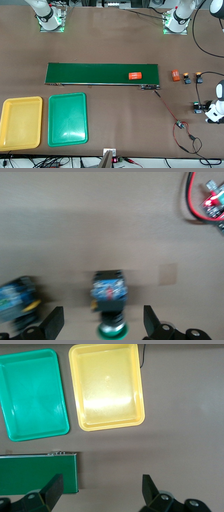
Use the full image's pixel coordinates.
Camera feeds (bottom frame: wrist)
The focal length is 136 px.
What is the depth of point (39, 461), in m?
0.508
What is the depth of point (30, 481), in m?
0.516
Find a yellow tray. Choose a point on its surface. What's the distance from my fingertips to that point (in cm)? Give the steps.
Where the fingertips would meet: at (103, 477), depth ≈ 16.4 cm
Yellow tray: at (106, 385), depth ≈ 54.8 cm
Ahead = object depth − fingertip depth = 54.8 − 16.4 = 38.4 cm
Right of the fingertips ≈ -1.5 cm
Down from the fingertips ≈ -23.3 cm
Straight-line distance = √(ahead² + right² + down²) = √(38.4² + (-1.5)² + (-23.3)²) = 44.9 cm
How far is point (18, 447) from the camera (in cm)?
57.1
